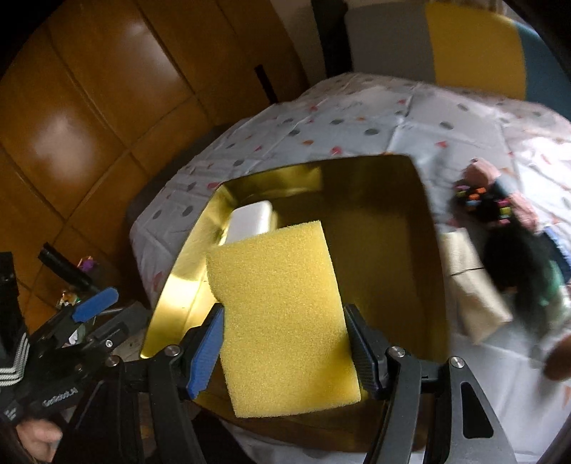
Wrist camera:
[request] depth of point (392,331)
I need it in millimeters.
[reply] 164
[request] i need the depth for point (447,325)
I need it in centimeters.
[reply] 10.6
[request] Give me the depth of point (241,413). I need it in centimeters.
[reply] 9.2
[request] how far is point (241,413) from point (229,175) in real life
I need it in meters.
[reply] 0.426
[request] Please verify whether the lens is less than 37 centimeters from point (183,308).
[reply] Yes.
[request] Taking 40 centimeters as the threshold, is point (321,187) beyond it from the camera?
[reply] No.
